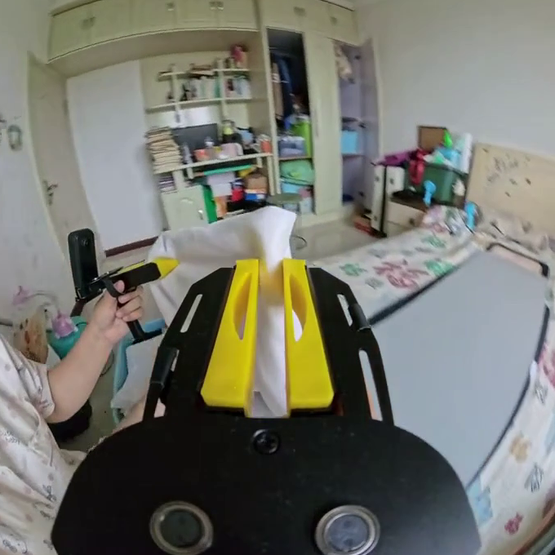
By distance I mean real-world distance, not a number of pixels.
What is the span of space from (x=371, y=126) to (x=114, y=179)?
3530 millimetres

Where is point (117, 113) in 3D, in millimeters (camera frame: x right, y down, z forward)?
(-1934, -1992, 1924)

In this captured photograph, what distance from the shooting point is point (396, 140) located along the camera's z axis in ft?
7.88

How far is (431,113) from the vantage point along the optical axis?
6.095 feet

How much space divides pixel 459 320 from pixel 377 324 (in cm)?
33.9

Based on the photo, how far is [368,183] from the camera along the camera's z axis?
301.7 centimetres

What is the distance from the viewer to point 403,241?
4.499 feet

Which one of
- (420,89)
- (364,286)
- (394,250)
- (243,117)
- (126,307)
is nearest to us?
(126,307)

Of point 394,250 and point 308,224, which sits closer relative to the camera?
point 394,250

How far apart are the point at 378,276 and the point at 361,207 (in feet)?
8.35

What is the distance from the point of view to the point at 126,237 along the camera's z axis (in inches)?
107.52

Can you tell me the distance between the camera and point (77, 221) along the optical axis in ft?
6.47

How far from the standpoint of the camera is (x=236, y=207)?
9.548 feet

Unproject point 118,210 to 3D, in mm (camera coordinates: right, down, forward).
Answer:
(-2107, -877, 2521)

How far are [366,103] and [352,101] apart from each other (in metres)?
0.21

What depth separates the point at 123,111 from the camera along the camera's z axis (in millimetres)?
1946

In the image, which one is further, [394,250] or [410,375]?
[394,250]

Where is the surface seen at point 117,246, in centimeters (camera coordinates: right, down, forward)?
(-223.7, -40.9, 273.0)

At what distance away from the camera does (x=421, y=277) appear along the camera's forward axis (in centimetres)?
99.3

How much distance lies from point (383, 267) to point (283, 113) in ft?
7.46

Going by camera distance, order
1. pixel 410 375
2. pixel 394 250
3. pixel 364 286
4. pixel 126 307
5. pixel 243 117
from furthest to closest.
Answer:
pixel 243 117, pixel 394 250, pixel 364 286, pixel 410 375, pixel 126 307

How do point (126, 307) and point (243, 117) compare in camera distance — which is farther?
point (243, 117)

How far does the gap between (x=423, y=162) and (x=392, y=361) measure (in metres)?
2.24
